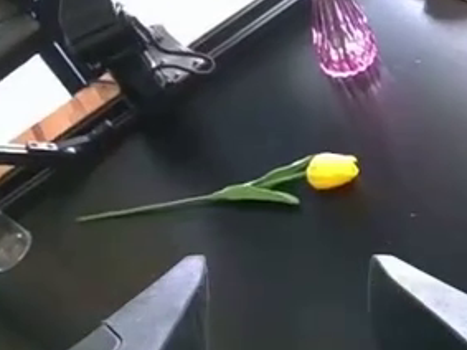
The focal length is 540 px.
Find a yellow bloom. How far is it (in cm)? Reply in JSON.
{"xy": [332, 170], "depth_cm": 51.5}
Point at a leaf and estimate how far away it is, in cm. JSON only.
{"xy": [241, 192], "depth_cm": 55.6}
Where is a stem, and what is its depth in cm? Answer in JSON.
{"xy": [203, 197], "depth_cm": 57.9}
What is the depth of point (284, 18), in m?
0.748
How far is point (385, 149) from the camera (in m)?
0.530
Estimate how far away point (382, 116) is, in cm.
56.1
